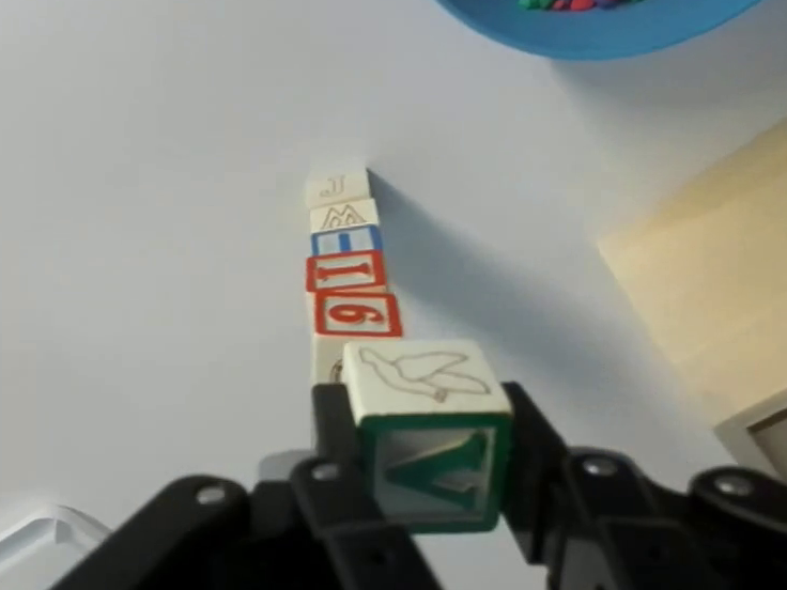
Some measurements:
The breadth of the small wooden square block is about 1.1 inches.
The overall length of the small wooden square block works out to 1.6 inches.
The camera is separated from the small wooden square block by 5.9 inches.
